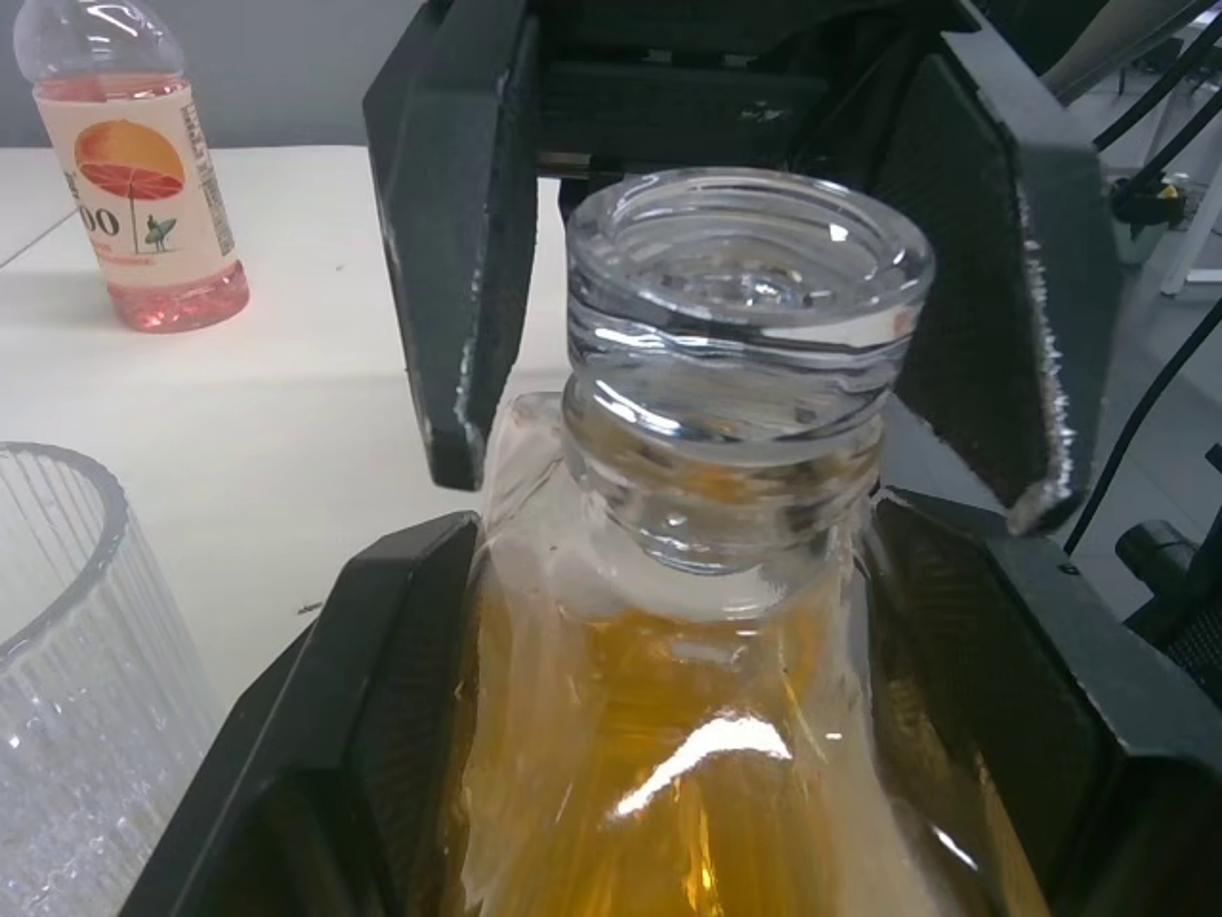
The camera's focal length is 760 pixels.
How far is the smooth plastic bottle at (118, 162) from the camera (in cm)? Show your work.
Physical size ≈ 5.9 cm
Edge pixels: (68, 182), (201, 130)
Size in the image = √((201 − 68)² + (182 − 130)²) = 143 px
Distance from the camera = focal length × physical size / size in the image = 760 × 5.9 / 143 = 31.4 cm
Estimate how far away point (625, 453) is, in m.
0.065
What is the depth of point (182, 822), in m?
0.057
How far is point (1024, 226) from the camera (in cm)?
6.8
